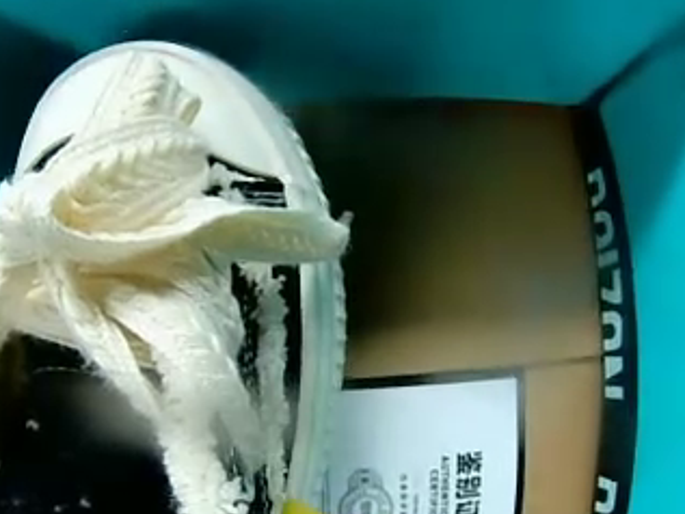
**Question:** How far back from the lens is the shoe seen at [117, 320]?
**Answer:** about 0.070 metres

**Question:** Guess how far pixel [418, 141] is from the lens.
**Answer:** about 0.223 metres

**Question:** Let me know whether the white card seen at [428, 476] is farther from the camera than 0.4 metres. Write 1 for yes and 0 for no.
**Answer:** 0

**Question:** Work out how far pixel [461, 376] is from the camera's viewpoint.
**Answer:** about 0.203 metres

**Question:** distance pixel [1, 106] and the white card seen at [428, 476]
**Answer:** about 0.241 metres

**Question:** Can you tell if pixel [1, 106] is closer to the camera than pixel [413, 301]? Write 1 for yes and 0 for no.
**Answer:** 1

